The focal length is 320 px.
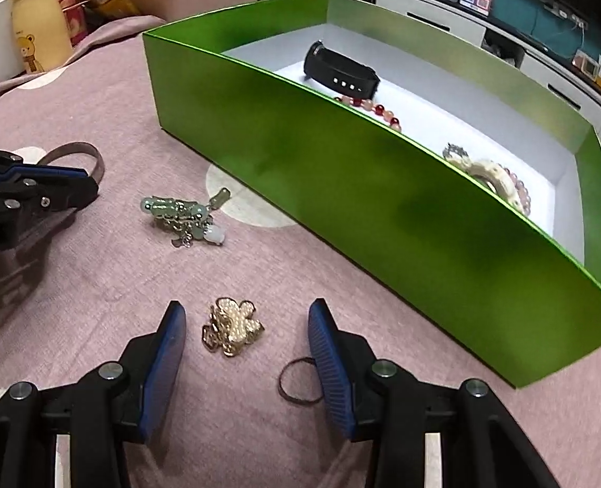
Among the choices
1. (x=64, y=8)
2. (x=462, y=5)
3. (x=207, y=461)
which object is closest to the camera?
(x=207, y=461)

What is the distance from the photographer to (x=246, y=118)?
0.139 meters

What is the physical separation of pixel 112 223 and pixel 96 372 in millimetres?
108

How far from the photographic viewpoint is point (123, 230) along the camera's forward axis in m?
0.152

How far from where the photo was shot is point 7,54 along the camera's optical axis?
232 mm

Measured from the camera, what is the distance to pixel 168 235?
154 mm

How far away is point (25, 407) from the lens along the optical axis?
4.9cm

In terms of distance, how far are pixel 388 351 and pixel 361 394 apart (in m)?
0.063

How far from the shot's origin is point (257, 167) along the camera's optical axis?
15.9cm

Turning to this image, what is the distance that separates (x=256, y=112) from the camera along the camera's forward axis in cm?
13.2

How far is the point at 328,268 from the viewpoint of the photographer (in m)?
0.155

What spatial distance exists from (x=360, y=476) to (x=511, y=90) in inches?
11.20

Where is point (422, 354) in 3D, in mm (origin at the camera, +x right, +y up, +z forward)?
(57, -50, 134)

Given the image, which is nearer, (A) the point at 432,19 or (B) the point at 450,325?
(B) the point at 450,325

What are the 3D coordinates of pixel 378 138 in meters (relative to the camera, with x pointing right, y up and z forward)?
(0.027, 0.035, 0.103)

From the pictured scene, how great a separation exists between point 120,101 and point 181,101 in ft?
0.361

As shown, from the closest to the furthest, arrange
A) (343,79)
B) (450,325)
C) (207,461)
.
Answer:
(207,461), (450,325), (343,79)

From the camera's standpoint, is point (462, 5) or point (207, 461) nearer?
point (207, 461)

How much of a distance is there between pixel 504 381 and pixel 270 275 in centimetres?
13.3

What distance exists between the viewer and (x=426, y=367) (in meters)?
0.131

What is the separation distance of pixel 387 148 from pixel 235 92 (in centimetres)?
7.3

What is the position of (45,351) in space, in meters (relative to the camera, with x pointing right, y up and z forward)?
(-0.112, -0.052, 0.107)

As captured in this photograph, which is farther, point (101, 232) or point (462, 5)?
point (462, 5)
